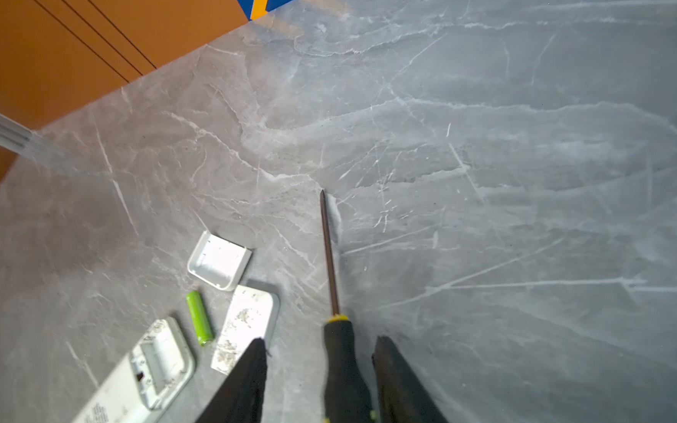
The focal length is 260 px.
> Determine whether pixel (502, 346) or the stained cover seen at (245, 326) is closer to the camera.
Pixel (502, 346) is closer to the camera.
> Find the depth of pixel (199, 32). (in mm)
That's 399 millimeters.
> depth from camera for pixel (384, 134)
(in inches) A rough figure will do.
The depth is 9 inches.
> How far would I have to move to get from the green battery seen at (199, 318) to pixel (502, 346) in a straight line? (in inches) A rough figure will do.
Estimated: 8 inches.
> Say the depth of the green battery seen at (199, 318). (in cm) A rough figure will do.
The green battery seen at (199, 318) sits about 20 centimeters away.
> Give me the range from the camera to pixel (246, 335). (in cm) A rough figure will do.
Looks like 18 centimeters.
